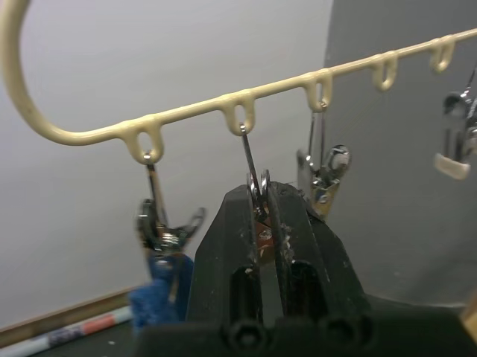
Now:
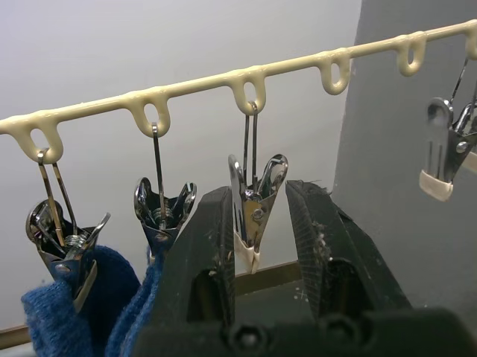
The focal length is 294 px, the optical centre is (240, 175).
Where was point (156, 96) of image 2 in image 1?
moved
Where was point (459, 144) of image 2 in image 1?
moved
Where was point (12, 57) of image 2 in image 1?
out of view
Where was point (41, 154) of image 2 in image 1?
moved
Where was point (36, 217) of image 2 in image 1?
moved
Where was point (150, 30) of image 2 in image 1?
[125, 15]
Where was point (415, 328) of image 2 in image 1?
on the gripper
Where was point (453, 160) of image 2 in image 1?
moved
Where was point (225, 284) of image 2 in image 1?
on the gripper
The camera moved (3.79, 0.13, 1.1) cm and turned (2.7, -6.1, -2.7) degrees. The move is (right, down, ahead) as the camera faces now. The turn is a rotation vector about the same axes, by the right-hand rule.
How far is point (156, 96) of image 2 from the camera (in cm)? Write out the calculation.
In image 1: it moved, so can't triangulate
Estimated depth ~ 13.5 cm
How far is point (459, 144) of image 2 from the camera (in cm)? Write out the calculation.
In image 1: it moved, so can't triangulate
Estimated depth ~ 18.1 cm
